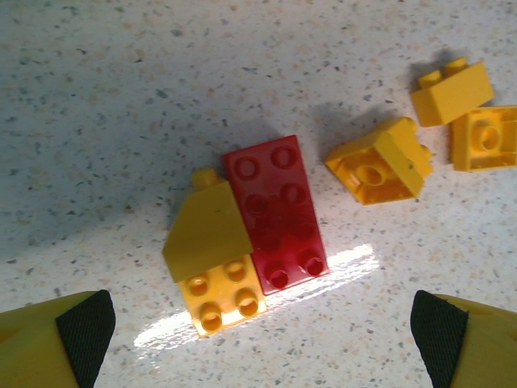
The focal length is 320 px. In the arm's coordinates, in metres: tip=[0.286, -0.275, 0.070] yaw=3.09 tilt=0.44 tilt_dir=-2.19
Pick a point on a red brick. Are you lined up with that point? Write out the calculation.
Red brick: pixel (276, 212)
Going straight down, the gripper lands at: (240, 268)
Gap right in the image ≈ 0.015 m
Gap up in the image ≈ 0.022 m
Image right, in the arm's axes = (cos(yaw), sin(yaw)) = (cos(3.09), sin(3.09)) = (-0.999, 0.052)
Image up, in the arm's axes = (-sin(yaw), cos(yaw)) = (-0.052, -0.999)
Move = gap right × image right + gap up × image up = 0.015 × (-0.999, 0.052) + 0.022 × (-0.052, -0.999) = (-0.016, -0.021) m
Goal = tip + move = (0.286, -0.275) + (-0.016, -0.021) = (0.270, -0.296) m
Distance to move = √((-0.016)² + (-0.021)²) = 0.026 m
Lined up (within 0.02 m)? 0.026 ≥ 0.02, so no
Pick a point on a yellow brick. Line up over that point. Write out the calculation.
Yellow brick: pixel (214, 259)
Going straight down, the gripper lands at: (240, 268)
Gap right in the image ≈ -0.012 m
Gap up in the image ≈ 0.007 m
Image right, in the arm's axes = (cos(yaw), sin(yaw)) = (cos(3.09), sin(3.09)) = (-0.999, 0.052)
Image up, in the arm's axes = (-sin(yaw), cos(yaw)) = (-0.052, -0.999)
Move = gap right × image right + gap up × image up = -0.012 × (-0.999, 0.052) + 0.007 × (-0.052, -0.999) = (0.012, -0.008) m
Goal = tip + move = (0.286, -0.275) + (0.012, -0.008) = (0.298, -0.283) m
Distance to move = √(0.012² + (-0.008)²) = 0.014 m
Already lined up (within 0.02 m)? 0.014 < 0.02, so yes
